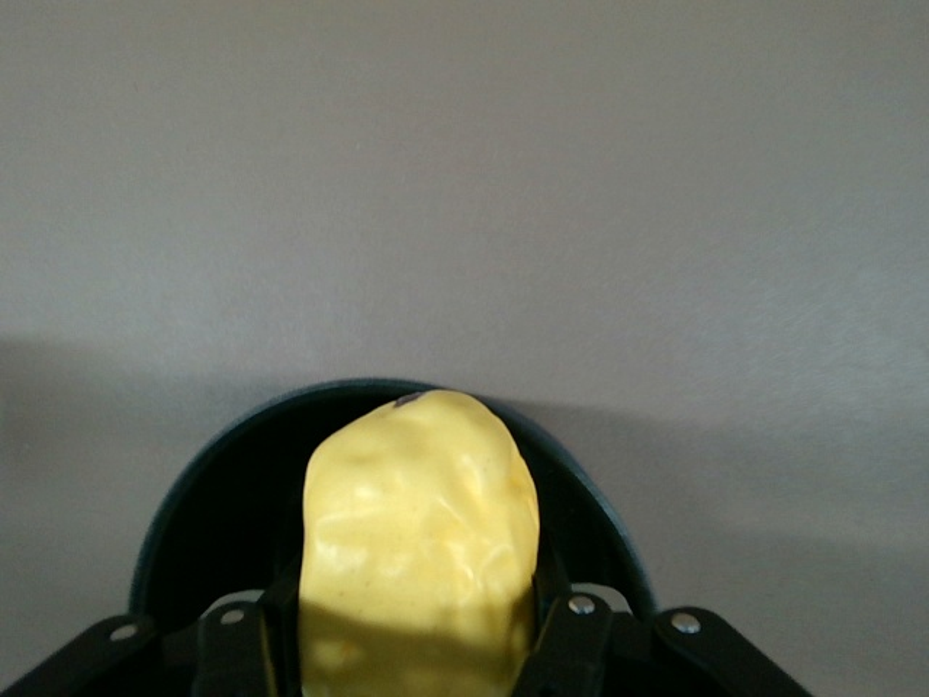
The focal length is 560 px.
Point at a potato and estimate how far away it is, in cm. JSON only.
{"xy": [420, 552], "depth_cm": 12.2}
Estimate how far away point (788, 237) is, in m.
0.235
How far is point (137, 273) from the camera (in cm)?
29.1
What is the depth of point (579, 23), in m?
0.256
